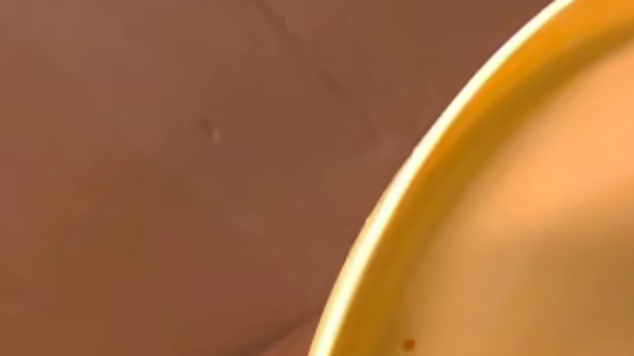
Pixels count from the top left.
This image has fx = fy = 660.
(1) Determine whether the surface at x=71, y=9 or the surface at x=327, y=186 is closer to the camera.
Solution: The surface at x=71, y=9
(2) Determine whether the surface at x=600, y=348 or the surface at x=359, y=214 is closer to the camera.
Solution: The surface at x=600, y=348
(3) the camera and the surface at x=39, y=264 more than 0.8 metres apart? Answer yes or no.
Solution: No
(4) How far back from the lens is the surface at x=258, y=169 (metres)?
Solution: Approximately 0.562 metres
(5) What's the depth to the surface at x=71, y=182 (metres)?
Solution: Approximately 0.550 metres
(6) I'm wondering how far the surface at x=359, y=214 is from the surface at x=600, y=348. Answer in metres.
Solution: Approximately 0.476 metres
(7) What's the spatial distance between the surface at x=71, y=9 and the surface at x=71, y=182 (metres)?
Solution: Approximately 0.148 metres
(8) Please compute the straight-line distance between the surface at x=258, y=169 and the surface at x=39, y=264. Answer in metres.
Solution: Approximately 0.229 metres
